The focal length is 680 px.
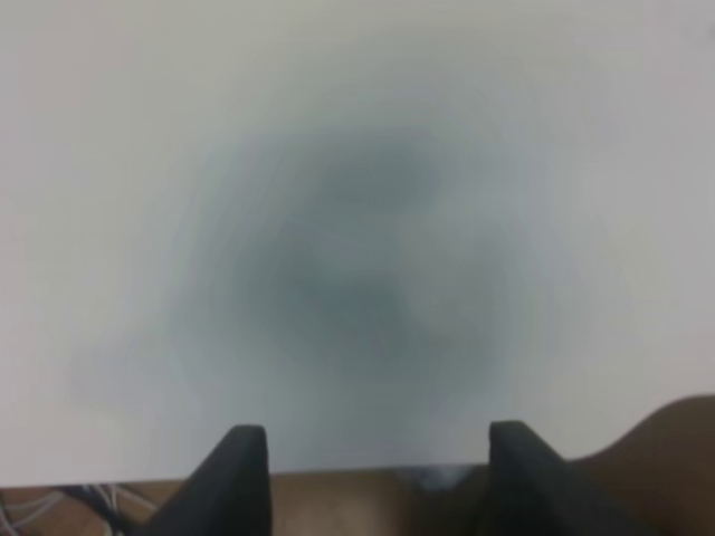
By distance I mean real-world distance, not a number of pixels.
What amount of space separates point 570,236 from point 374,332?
0.108 meters

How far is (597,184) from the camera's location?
1.119 feet

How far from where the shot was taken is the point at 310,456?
0.995ft

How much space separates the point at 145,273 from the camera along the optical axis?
318mm

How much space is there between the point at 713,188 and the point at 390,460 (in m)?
0.210

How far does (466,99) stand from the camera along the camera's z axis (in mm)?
349

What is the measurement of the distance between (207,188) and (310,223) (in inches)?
2.07

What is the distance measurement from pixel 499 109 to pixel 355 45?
0.266 feet

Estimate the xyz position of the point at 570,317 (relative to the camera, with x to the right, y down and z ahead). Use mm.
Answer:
(102, 25, 324)

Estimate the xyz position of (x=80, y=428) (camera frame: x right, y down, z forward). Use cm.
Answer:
(-12.1, 7.2, 30.1)

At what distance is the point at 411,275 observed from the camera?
324mm

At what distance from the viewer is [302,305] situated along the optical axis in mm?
318

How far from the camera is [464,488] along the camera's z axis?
309 millimetres

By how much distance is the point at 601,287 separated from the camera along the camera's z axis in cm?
32.8

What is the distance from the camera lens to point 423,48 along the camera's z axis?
352mm

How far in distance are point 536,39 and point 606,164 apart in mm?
75

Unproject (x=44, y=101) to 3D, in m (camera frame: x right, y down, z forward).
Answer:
(-0.151, -0.079, 0.332)

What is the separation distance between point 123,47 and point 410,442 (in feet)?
0.776
